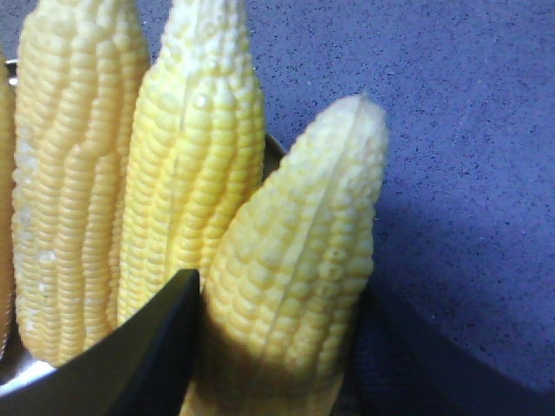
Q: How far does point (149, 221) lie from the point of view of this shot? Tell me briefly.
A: Seen from the camera, point (149, 221) lies at a depth of 13.6cm.
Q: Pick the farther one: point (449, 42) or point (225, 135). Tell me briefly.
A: Comparing point (225, 135) and point (449, 42), the more distant object is point (449, 42).
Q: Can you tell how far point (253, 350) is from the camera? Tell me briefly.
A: The depth of point (253, 350) is 10.2cm.
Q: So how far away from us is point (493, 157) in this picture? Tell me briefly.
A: In camera coordinates, point (493, 157) has a depth of 30.4cm.
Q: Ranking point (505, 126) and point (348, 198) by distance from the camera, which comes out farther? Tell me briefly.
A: Looking at point (505, 126) and point (348, 198), the one further back is point (505, 126).
